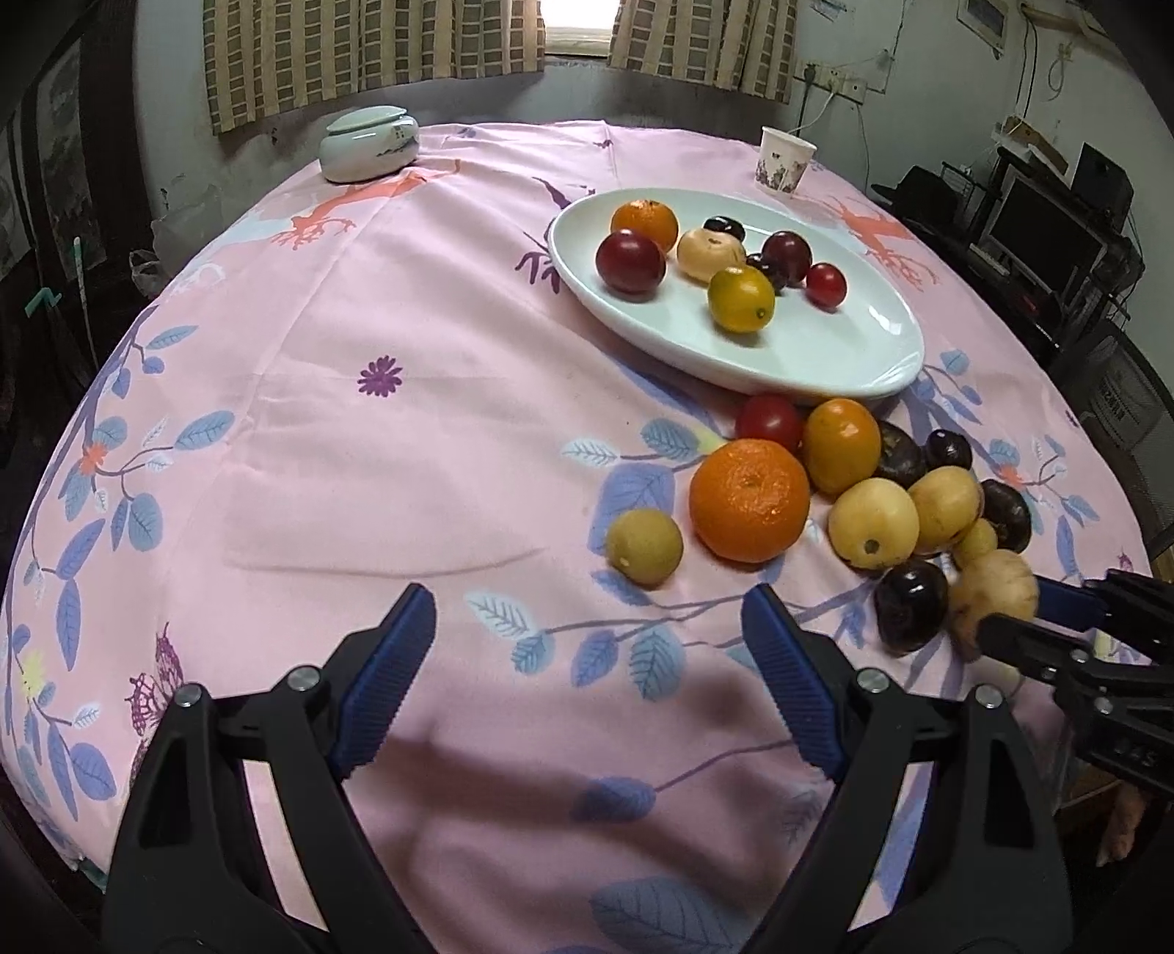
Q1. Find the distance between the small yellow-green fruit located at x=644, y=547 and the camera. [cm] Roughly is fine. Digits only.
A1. 15

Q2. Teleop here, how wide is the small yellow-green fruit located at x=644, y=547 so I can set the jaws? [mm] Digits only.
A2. 27

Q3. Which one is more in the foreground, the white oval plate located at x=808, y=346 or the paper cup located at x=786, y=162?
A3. white oval plate

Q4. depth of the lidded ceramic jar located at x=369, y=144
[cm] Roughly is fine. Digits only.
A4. 39

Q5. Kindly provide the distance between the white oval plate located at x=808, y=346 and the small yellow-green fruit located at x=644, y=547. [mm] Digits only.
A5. 186

